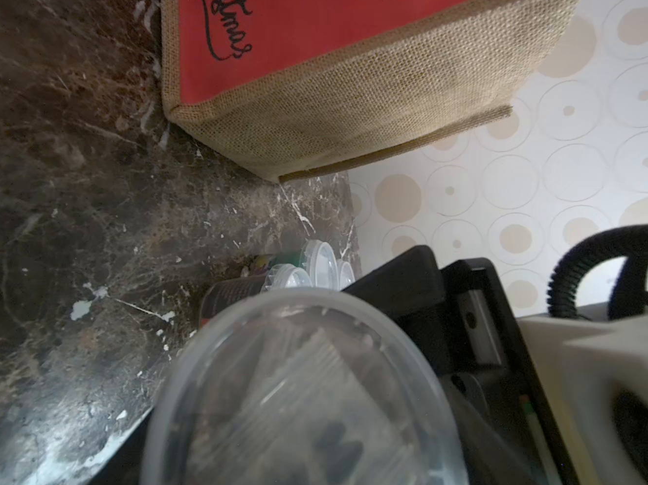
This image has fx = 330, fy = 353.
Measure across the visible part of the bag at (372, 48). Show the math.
Actual span ≈ 25.0 cm
Edge pixels: (163, 48), (551, 48)
Span in pixels = 551 - 163 = 388 px
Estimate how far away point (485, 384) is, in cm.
10.9
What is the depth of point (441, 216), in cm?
73.1
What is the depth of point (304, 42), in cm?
20.2
